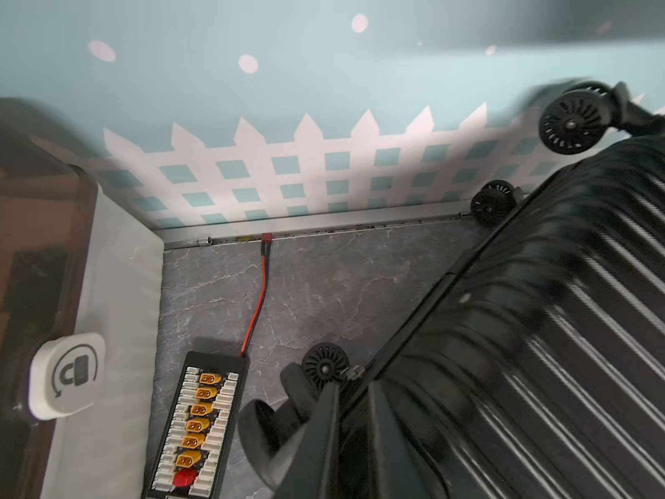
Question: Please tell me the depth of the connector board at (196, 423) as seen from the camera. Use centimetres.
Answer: 29.8 cm from the camera.

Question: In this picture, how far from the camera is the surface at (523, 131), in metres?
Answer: The depth is 0.310 m.

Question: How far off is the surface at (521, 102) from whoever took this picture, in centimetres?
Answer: 27.7 cm.

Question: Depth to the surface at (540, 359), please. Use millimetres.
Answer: Roughly 132 mm.

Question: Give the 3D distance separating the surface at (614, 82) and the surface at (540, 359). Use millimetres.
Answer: ~314 mm

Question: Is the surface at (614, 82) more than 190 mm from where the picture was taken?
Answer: Yep

